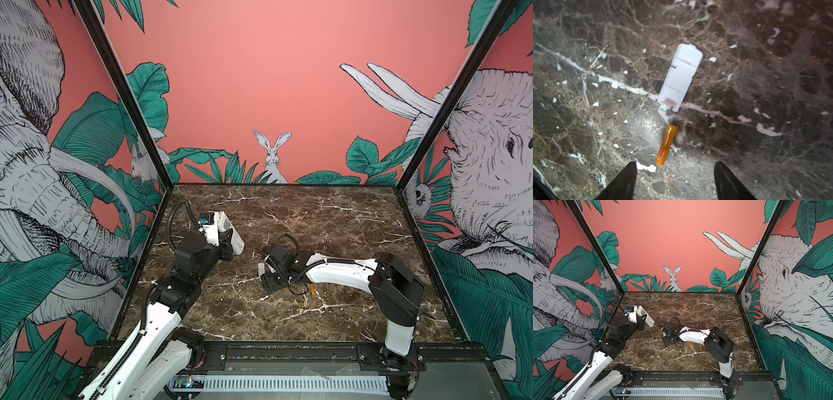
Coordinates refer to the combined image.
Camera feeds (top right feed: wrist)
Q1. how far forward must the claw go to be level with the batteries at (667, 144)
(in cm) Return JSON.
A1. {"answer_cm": 2.5}

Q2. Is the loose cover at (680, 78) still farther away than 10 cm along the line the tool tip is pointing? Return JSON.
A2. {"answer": false}

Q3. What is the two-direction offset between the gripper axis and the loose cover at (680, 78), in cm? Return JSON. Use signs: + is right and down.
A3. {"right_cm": 0.8, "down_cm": -5.8}

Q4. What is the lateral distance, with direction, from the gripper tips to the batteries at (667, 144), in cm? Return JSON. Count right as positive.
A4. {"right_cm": -0.6}

